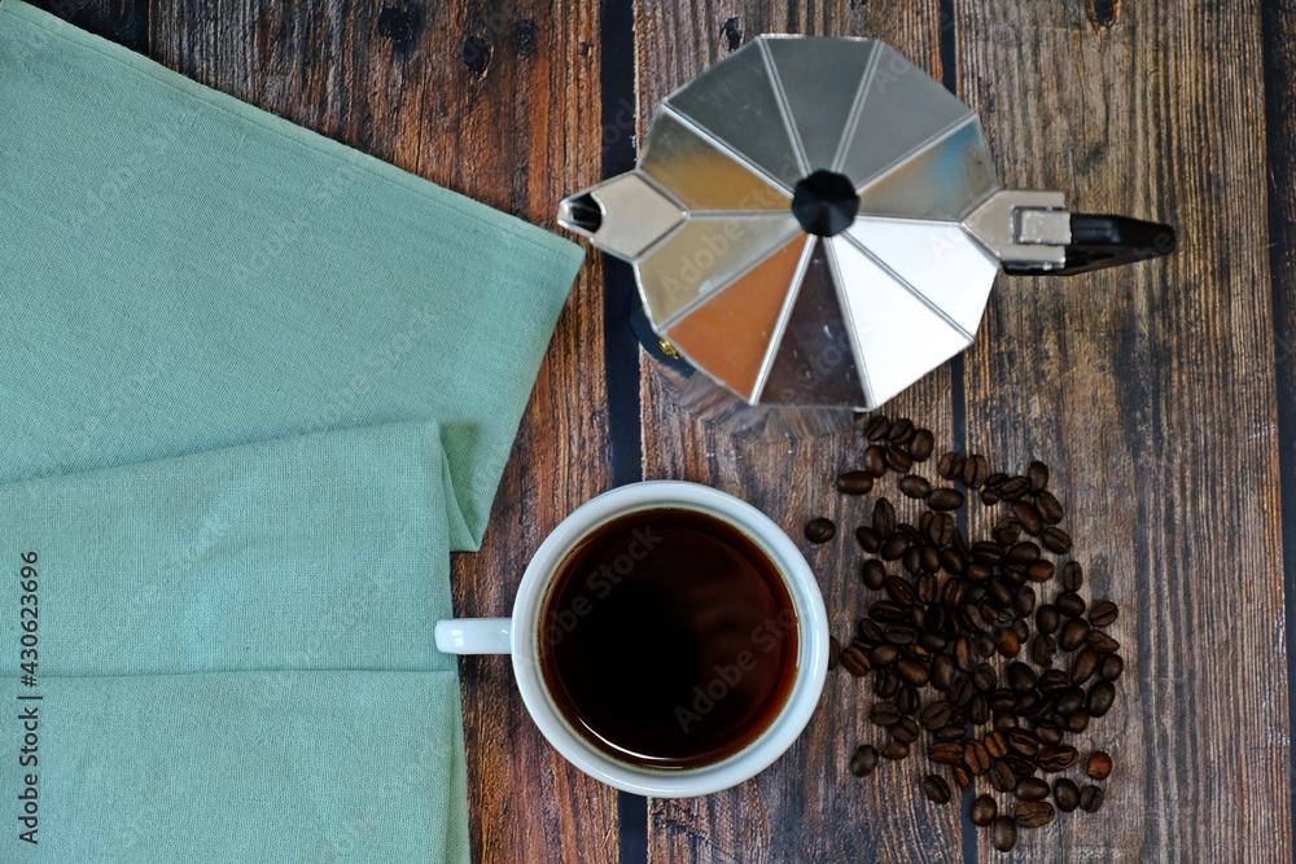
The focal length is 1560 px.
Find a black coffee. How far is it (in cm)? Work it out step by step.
Position in the image: (669, 639)
Edges: (581, 543), (754, 737)
Size in pixels = sqrt((754 - 581)^2 + (737 - 543)^2) = 260 px
Physical size ≈ 7.8 cm
Distance from the camera = focal length * physical size / size in pixels = 1560 * 7.8 / 260 = 46.8 cm
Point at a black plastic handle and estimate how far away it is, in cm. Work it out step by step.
Position in the image: (1106, 245)
Edges: (1003, 267), (1173, 229)
Size in pixels = sqrt((1173 - 1003)^2 + (267 - 229)^2) = 174 px
Physical size ≈ 4.6 cm
Distance from the camera = focal length * physical size / size in pixels = 1560 * 4.6 / 174 = 41.2 cm
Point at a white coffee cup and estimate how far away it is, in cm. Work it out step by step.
Position in the image: (530, 617)
Edges: (437, 625), (826, 656)
Size in pixels = sqrt((826 - 437)^2 + (656 - 625)^2) = 390 px
Physical size ≈ 11.0 cm
Distance from the camera = focal length * physical size / size in pixels = 1560 * 11.0 / 390 = 44.0 cm
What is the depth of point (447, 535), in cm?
47.4
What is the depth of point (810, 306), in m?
0.405
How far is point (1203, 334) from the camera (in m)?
0.498
